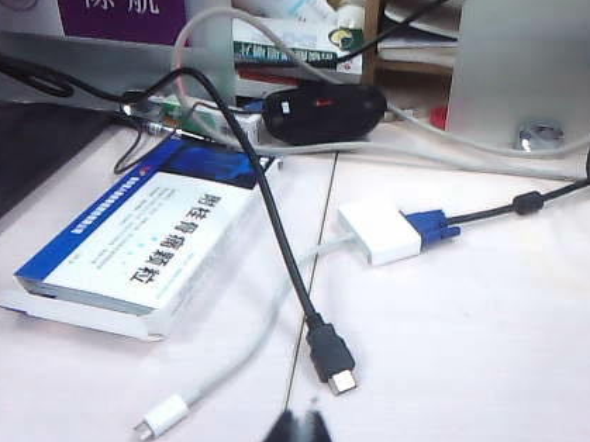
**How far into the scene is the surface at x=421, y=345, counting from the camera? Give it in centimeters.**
It's 37.3 cm away.

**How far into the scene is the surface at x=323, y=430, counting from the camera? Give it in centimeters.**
It's 33.0 cm away.

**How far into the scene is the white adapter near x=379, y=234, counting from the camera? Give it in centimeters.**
It's 43.7 cm away.

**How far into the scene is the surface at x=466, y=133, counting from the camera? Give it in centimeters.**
It's 56.5 cm away.

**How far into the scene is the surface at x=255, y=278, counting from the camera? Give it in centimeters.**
It's 42.3 cm away.

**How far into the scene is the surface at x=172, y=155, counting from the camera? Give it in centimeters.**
It's 50.4 cm away.

